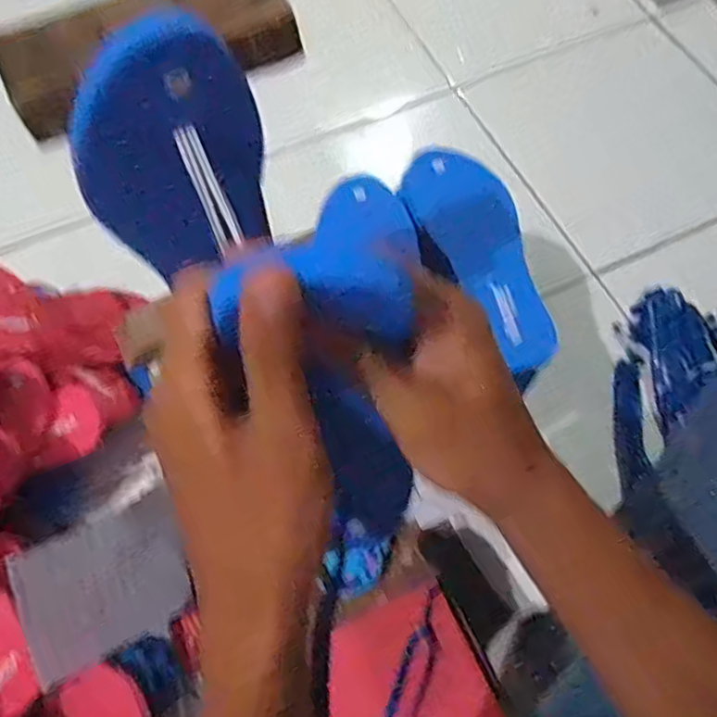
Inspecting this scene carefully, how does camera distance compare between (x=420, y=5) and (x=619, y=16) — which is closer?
(x=619, y=16)

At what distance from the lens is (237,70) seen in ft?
0.949

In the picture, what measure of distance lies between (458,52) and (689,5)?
43.0cm

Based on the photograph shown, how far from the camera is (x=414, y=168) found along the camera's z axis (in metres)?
0.616

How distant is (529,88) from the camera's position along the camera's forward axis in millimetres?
1266

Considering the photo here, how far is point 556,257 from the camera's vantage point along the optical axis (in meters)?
0.847

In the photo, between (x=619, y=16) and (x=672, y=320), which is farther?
(x=619, y=16)

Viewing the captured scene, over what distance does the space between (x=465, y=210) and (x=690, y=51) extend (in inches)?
27.45

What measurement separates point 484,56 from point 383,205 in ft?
2.754

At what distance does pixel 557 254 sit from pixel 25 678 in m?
0.766

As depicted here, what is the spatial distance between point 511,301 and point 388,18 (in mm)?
775

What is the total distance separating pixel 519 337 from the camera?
1.830 ft

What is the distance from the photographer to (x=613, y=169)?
1.245 m

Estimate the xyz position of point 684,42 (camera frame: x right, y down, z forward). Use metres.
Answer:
(0.519, -0.504, 1.013)

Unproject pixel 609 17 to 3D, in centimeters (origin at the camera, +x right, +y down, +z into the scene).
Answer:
(42.7, -58.1, 108.3)

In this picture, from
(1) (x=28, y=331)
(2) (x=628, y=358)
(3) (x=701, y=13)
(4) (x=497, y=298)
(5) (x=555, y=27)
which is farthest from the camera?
(5) (x=555, y=27)

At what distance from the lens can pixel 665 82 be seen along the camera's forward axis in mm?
1077

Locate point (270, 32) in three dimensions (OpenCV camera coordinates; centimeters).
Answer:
(-4.1, -15.0, 29.4)

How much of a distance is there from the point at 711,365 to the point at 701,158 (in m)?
0.504

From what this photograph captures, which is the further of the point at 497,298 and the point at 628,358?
the point at 628,358

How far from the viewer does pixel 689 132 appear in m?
1.098

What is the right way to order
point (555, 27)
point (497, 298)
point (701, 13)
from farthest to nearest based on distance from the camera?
1. point (555, 27)
2. point (701, 13)
3. point (497, 298)

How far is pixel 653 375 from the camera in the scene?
779 millimetres
